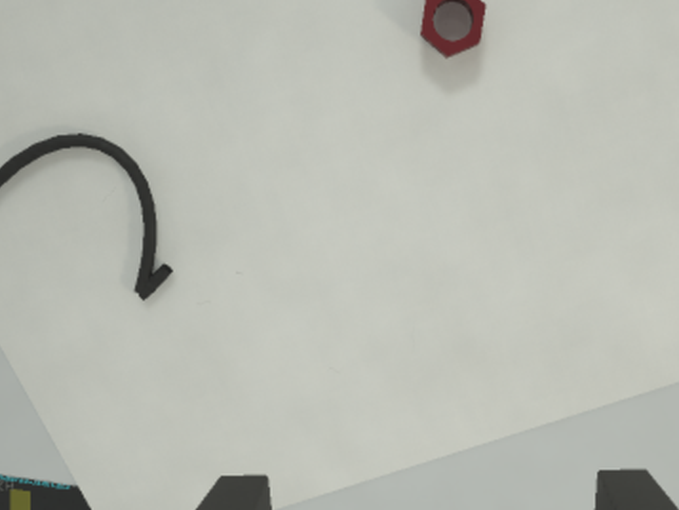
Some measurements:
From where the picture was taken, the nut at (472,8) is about 9 in away.
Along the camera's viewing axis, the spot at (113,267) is 10 in out.
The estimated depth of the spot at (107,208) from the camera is 10 in.
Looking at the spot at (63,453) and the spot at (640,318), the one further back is the spot at (63,453).
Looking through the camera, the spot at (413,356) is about 10 in away.
